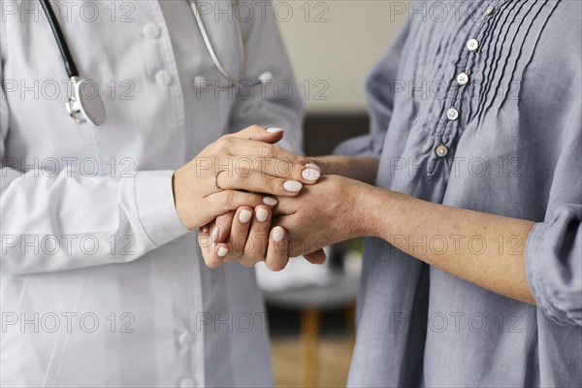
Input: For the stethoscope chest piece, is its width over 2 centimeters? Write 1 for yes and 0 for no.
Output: 1
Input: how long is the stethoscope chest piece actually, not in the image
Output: Around 6 centimeters long.
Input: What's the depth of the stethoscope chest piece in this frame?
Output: 132 centimeters from the camera.
